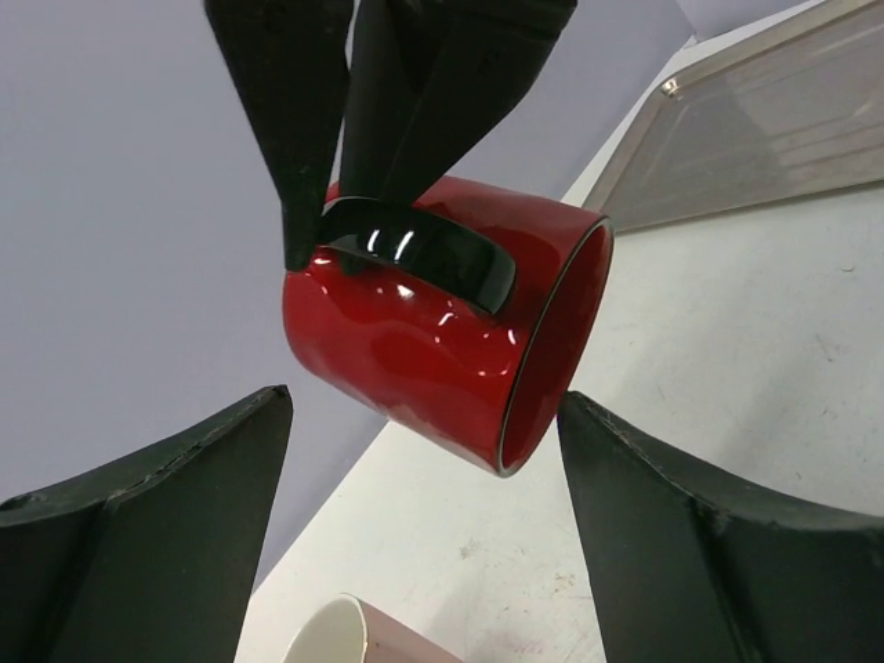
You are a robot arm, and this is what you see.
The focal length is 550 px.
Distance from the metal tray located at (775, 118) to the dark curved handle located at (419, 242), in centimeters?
Around 48 centimeters.

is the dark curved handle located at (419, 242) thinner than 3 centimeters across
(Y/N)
Y.

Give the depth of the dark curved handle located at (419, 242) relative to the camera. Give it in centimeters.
Around 12 centimeters.

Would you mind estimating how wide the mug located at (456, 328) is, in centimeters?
Around 8 centimeters.

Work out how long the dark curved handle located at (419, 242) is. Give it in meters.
Around 0.05 meters.

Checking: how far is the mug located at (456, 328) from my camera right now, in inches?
Around 6 inches.

